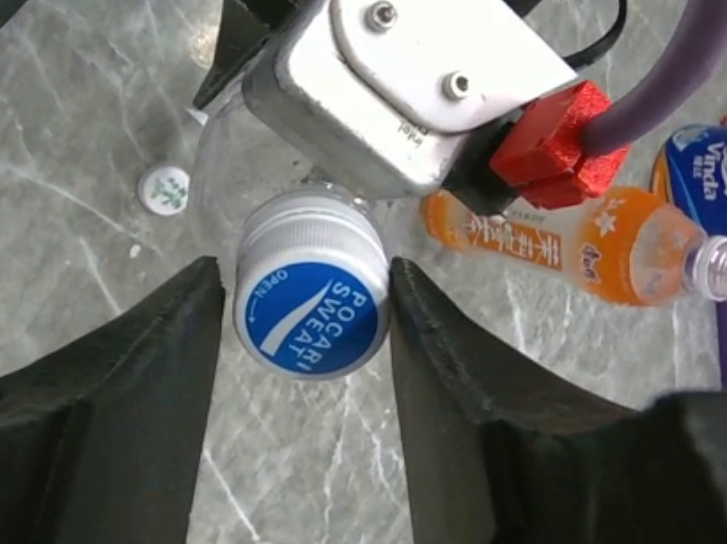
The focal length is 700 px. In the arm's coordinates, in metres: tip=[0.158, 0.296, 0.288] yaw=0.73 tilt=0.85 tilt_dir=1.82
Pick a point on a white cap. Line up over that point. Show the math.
White cap: pixel (311, 268)
Spot straight below the gripper: (302, 275)
Offset right in the picture ≈ -0.008 m
Offset up in the picture ≈ 0.007 m
Picture right, in the arm's axes = (cos(yaw), sin(yaw)) = (cos(0.73), sin(0.73)) = (0.745, 0.667)
Picture up, in the arm's axes = (-sin(yaw), cos(yaw)) = (-0.667, 0.745)
Move = offset right × picture right + offset up × picture up = -0.008 × (0.745, 0.667) + 0.007 × (-0.667, 0.745) = (-0.011, 0.000) m
Goal = tip + move = (0.158, 0.296) + (-0.011, 0.000) = (0.147, 0.296) m
Length of the move = √((-0.011)² + 0.000²) = 0.011 m
Lined up before the move (within 0.02 m)? 0.011 < 0.02, so yes
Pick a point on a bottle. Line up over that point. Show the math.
Bottle: pixel (626, 247)
Spot straight below the gripper: (302, 275)
Offset right in the picture ≈ 0.228 m
Offset up in the picture ≈ -0.040 m, after correcting for the viewing angle (in raw pixels, the point is above the landing spot)
Picture right, in the arm's axes = (cos(yaw), sin(yaw)) = (cos(0.73), sin(0.73)) = (0.745, 0.667)
Picture up, in the arm's axes = (-sin(yaw), cos(yaw)) = (-0.667, 0.745)
Move = offset right × picture right + offset up × picture up = 0.228 × (0.745, 0.667) + (-0.040) × (-0.667, 0.745) = (0.197, 0.122) m
Goal = tip + move = (0.158, 0.296) + (0.197, 0.122) = (0.355, 0.418) m
Length of the move = √(0.197² + 0.122²) = 0.232 m
Lined up before the move (within 0.02 m)? 0.232 ≥ 0.02, so no
